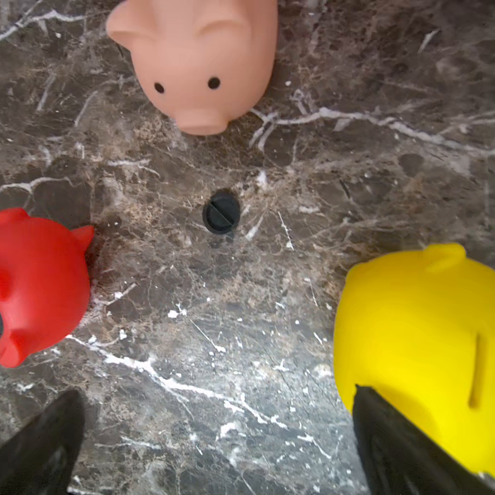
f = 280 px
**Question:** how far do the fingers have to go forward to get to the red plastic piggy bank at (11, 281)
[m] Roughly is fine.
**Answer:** Approximately 0.11 m

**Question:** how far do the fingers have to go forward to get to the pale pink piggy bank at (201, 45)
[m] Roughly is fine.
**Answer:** Approximately 0.12 m

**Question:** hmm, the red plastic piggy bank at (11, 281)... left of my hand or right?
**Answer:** Left

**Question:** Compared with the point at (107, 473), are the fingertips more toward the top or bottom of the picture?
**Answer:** Top

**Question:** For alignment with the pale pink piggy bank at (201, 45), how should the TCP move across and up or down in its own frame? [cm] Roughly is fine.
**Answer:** Left 1 cm, then up 11 cm

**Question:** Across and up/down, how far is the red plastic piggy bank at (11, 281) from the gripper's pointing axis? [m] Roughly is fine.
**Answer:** Left 0.16 m, then down 0.03 m

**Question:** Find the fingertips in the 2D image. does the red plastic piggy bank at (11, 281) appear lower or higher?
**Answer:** Higher

